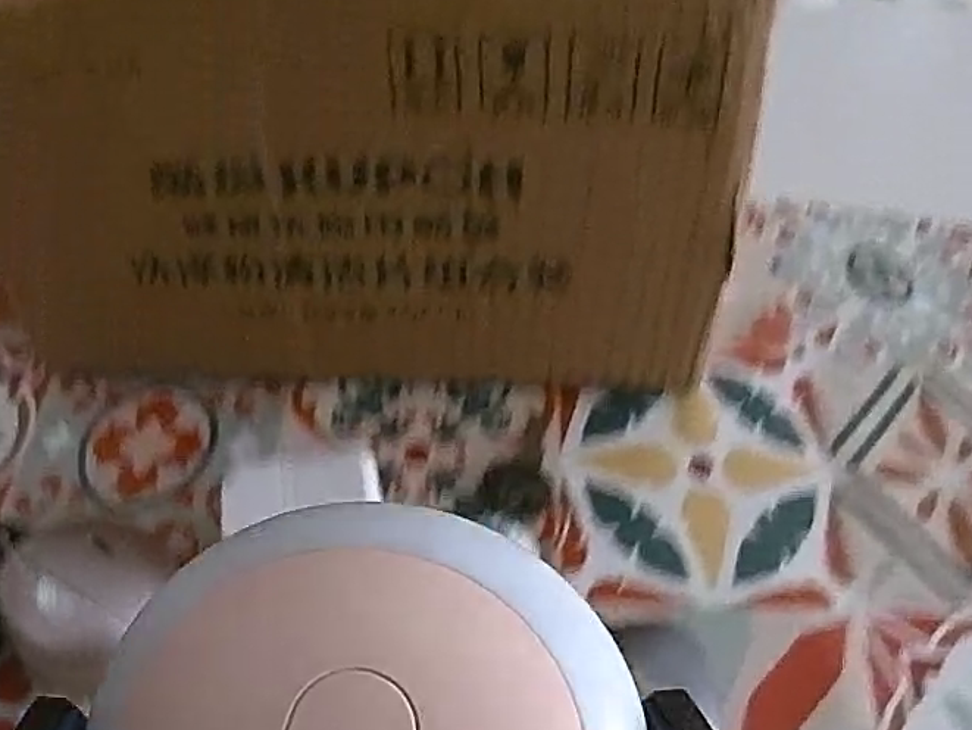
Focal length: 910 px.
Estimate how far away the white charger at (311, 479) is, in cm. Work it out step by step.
Real size: about 4.4 cm
Edge pixels: (220, 501), (375, 465)
Apparent size = sqrt((375 - 220)^2 + (501 - 465)^2) = 159 px
Depth = focal length * real size / apparent size = 910 * 4.4 / 159 = 25.2 cm
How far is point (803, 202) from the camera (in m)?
0.346
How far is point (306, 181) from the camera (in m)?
0.234
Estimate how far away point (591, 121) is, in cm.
20.6
